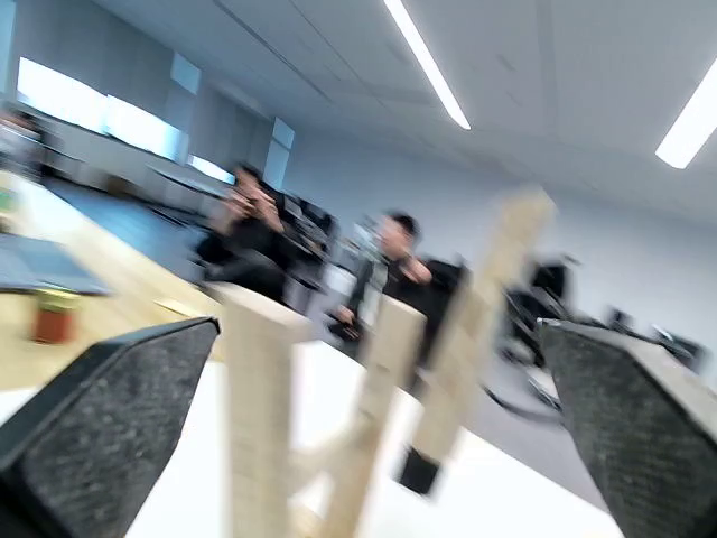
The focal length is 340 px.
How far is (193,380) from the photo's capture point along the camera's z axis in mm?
82

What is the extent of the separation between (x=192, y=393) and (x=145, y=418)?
0.019 metres

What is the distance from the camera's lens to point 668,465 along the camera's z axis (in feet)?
0.168

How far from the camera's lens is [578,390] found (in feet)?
0.241

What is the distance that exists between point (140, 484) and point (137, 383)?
19 millimetres

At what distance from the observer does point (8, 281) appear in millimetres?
552

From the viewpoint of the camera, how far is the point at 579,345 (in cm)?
7.4

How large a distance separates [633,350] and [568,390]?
20 mm

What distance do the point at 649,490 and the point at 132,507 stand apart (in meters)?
0.088

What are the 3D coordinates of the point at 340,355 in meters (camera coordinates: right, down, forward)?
(-0.067, 0.136, 0.765)

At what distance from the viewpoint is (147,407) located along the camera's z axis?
64 millimetres

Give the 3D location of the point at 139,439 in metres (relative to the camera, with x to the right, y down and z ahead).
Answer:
(-0.042, 0.026, 0.062)

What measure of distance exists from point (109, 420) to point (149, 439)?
0.040ft

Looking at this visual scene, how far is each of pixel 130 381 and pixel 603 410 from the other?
0.287ft

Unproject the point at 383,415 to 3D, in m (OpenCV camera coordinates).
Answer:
(0.010, 0.087, 0.247)

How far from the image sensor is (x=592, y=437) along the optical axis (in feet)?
0.223

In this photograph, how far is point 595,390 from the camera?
0.068m

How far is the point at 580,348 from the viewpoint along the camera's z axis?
0.074 meters
